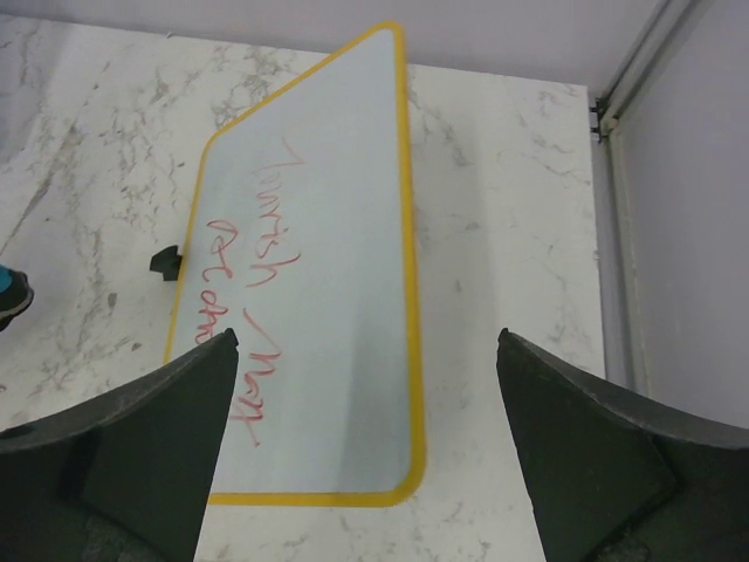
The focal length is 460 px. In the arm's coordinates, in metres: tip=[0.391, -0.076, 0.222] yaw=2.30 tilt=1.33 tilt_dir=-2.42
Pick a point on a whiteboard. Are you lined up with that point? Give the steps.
Whiteboard: pixel (300, 262)
Spot straight below the gripper: (362, 397)
Error right in the picture ≈ -0.037 m
Error up in the picture ≈ 0.086 m
Picture right, in the arm's axes = (cos(yaw), sin(yaw)) = (cos(2.30), sin(2.30)) = (-0.666, 0.746)
Picture up, in the arm's axes = (-sin(yaw), cos(yaw)) = (-0.746, -0.666)
Move = error right * picture right + error up * picture up = -0.037 * (-0.666, 0.746) + 0.086 * (-0.746, -0.666) = (-0.040, -0.085) m
New position = tip + move = (0.391, -0.076) + (-0.040, -0.085) = (0.351, -0.161) m
Distance to move = sqrt((-0.040)^2 + (-0.085)^2) = 0.094 m
Lined up (within 0.02 m)? 0.094 >= 0.02, so no
